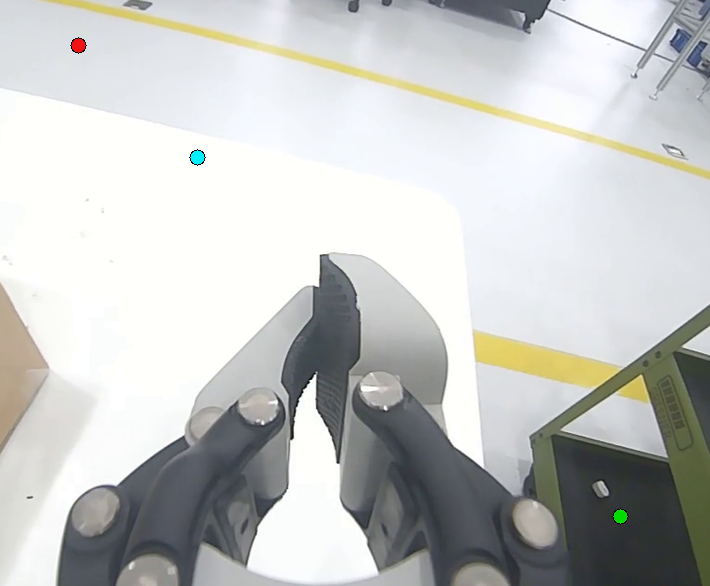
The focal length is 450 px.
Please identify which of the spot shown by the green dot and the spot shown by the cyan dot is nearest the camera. The nearer one is the spot shown by the cyan dot.
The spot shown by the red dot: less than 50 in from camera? No
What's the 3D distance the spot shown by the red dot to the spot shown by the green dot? Estimated: 91.5 in.
